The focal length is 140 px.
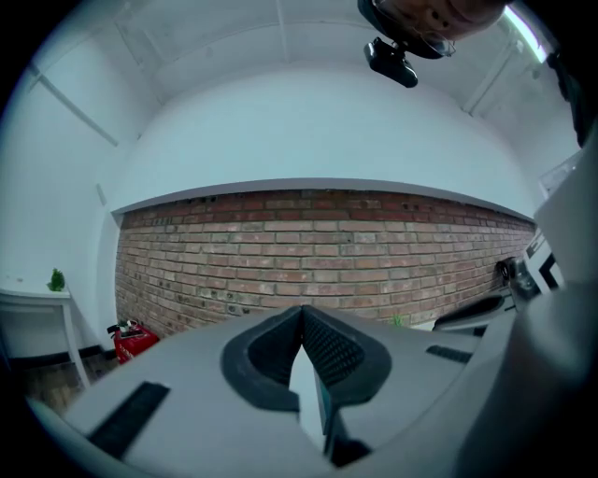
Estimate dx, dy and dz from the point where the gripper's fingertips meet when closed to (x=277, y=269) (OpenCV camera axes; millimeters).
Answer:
(-105, 86, 506)

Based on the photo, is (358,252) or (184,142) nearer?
(358,252)

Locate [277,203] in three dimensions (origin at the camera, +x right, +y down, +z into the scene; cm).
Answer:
(-11.2, -17.0, 68.1)

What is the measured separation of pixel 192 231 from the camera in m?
0.687

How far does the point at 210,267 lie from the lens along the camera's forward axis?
25.14 inches

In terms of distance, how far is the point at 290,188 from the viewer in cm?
62.9

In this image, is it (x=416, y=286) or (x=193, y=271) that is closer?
(x=416, y=286)

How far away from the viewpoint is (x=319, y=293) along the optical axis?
58.3 cm

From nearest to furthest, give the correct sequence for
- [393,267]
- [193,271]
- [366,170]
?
[366,170], [393,267], [193,271]

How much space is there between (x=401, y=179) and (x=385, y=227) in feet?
0.768

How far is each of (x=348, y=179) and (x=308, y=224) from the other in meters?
0.262

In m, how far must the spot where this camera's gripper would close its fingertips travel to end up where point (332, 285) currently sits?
0.518

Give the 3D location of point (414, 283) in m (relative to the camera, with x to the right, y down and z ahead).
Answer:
(0.556, 0.219, 0.556)

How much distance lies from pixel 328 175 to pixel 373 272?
1.532 feet

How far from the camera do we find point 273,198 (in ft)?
2.259

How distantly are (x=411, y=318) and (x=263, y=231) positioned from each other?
2.773 feet

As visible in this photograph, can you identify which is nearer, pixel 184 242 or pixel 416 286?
pixel 416 286

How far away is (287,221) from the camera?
65.9 cm

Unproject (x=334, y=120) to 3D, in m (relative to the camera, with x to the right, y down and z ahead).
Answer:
(0.186, -0.622, 0.605)

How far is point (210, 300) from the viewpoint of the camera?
60.4cm

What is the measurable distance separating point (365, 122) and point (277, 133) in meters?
0.479

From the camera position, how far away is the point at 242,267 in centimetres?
62.8

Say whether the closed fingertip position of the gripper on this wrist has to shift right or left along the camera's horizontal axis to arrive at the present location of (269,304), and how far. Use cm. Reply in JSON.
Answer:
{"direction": "left", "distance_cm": 14.2}

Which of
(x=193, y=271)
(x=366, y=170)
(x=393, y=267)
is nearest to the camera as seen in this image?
(x=366, y=170)

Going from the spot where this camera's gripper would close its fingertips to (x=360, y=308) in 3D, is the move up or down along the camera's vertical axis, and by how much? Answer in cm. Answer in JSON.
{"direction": "down", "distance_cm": 25.7}

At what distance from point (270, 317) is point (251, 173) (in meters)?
0.617

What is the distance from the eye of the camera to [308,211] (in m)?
0.662
